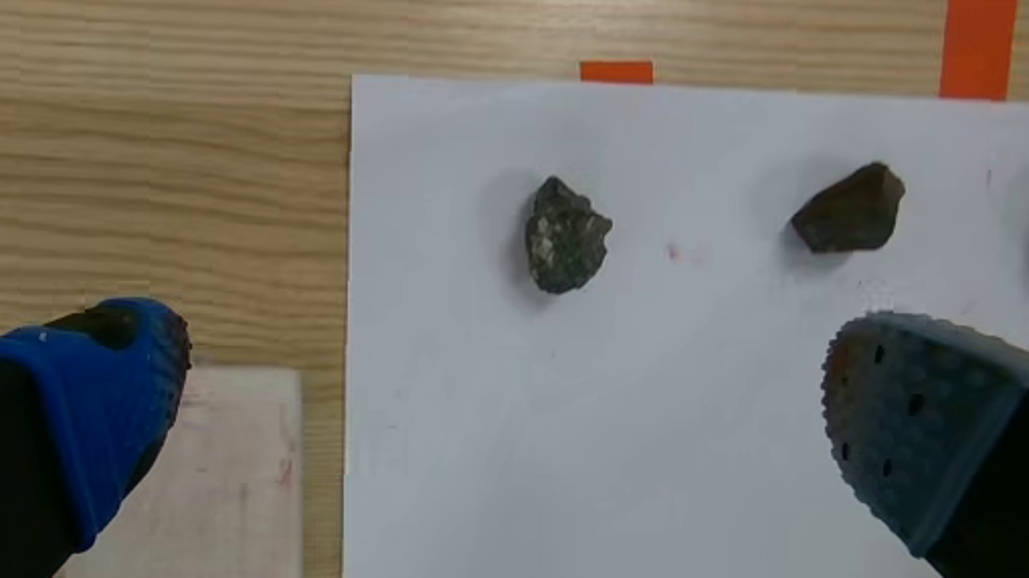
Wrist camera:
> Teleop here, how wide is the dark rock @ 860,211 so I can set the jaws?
2.0 cm.
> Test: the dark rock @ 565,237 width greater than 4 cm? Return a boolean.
False
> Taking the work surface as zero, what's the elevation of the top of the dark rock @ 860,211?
1.8 cm.
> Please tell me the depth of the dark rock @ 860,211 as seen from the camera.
20.6 cm.
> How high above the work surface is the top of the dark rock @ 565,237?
1.9 cm.
